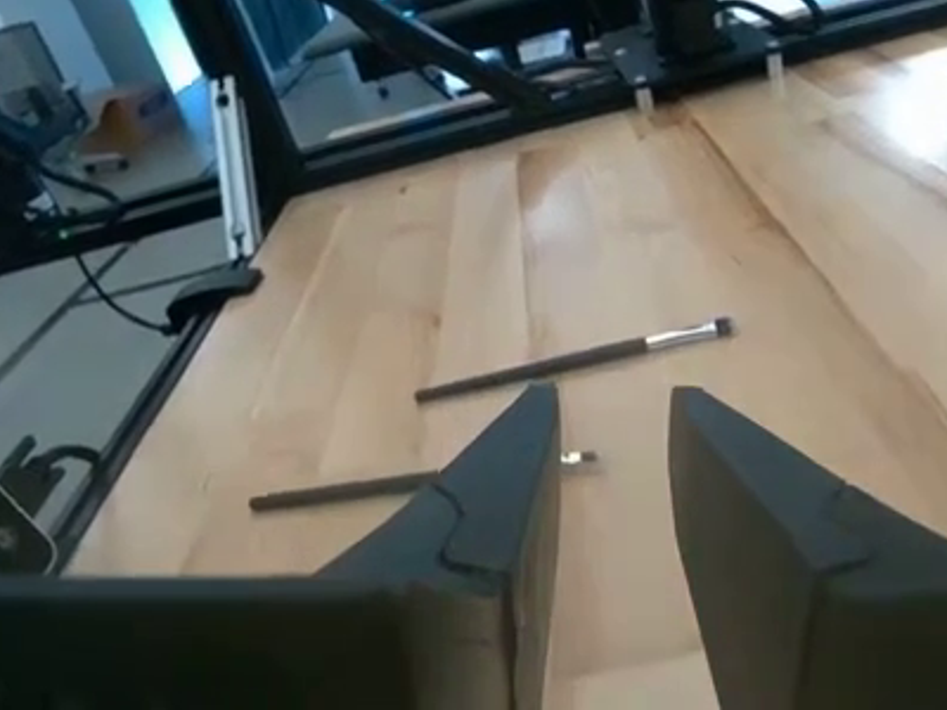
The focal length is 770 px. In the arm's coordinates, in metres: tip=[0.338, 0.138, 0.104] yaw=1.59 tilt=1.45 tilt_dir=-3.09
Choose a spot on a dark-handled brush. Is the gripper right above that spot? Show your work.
Dark-handled brush: pixel (718, 330)
Spot straight below the gripper: below the picture
Error right in the picture ≈ 0.037 m
Error up in the picture ≈ 0.198 m
Picture right, in the arm's axes = (cos(yaw), sin(yaw)) = (cos(1.59), sin(1.59)) = (-0.019, 1.000)
Picture up, in the arm's axes = (-sin(yaw), cos(yaw)) = (-1.000, -0.019)
Move = error right × picture right + error up × picture up = 0.037 × (-0.019, 1.000) + 0.198 × (-1.000, -0.019) = (-0.199, 0.033) m
Goal = tip + move = (0.338, 0.138) + (-0.199, 0.033) = (0.139, 0.171) m
Length of the move = √((-0.199)² + 0.033²) = 0.202 m
Lined up (within 0.02 m)? 0.202 ≥ 0.02, so no
